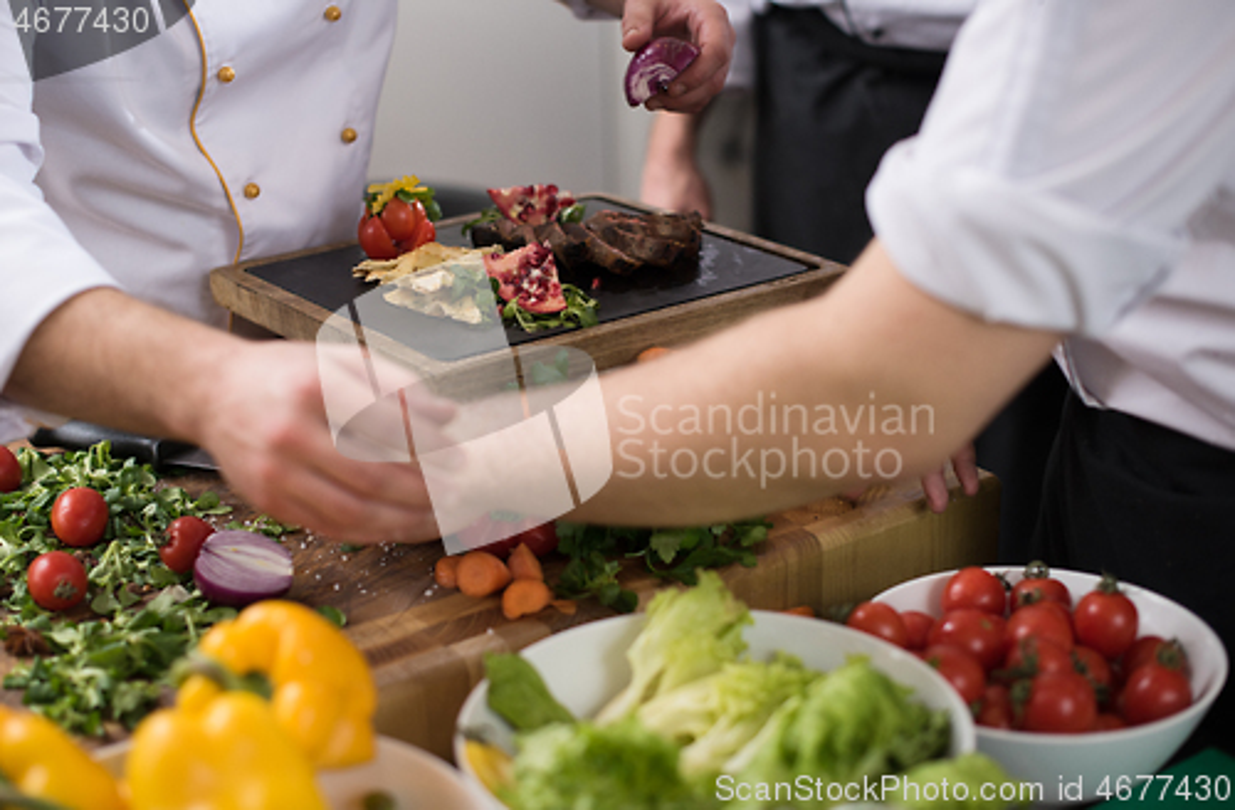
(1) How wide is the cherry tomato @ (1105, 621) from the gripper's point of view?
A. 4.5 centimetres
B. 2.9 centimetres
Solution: B
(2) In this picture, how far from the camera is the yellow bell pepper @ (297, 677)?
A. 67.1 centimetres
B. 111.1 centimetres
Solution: A
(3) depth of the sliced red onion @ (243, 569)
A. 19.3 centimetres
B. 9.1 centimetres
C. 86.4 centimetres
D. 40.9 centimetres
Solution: C
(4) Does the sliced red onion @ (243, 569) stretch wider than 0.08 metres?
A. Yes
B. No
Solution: B
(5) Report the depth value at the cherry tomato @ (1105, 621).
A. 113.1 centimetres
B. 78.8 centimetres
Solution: B
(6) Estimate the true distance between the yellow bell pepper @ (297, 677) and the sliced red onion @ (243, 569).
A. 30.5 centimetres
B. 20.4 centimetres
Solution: B
